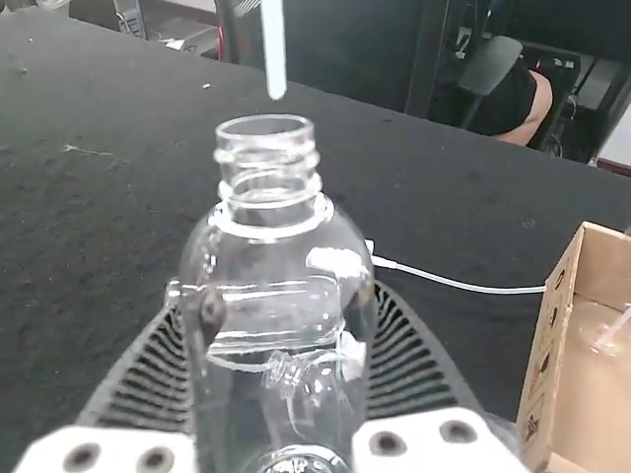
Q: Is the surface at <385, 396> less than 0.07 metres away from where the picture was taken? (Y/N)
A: N
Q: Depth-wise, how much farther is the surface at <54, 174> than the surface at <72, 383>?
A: Approx. 0.11 metres
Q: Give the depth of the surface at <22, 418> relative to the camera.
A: Approx. 0.21 metres
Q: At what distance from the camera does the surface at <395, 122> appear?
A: Approx. 0.40 metres
